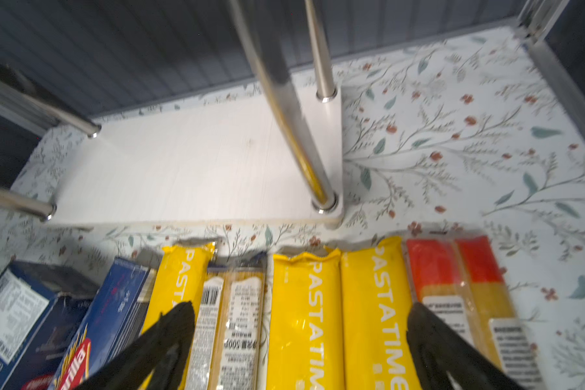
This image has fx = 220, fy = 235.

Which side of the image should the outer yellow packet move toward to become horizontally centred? Right
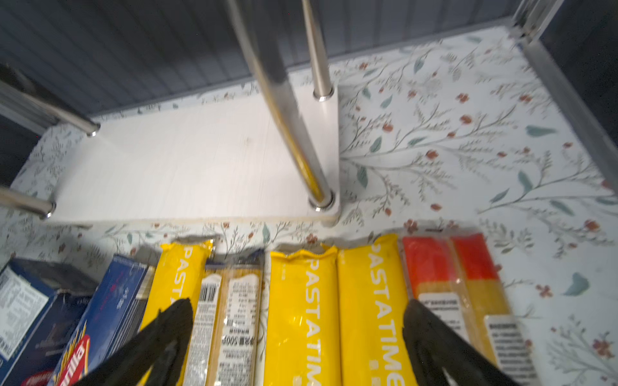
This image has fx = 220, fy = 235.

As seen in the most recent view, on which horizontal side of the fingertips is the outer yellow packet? Left
